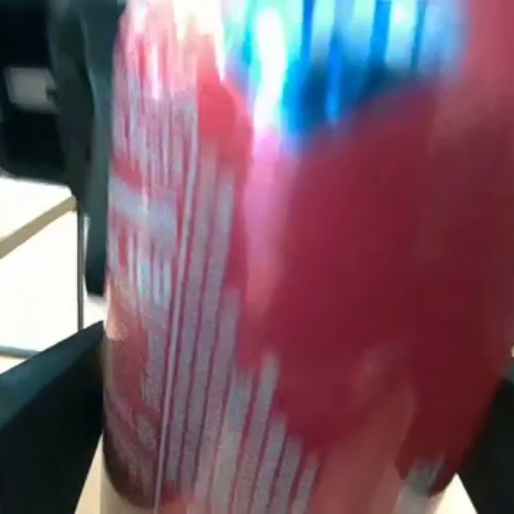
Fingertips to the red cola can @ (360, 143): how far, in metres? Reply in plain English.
Straight-line range from the fingertips to the red cola can @ (360, 143): 0.068m.
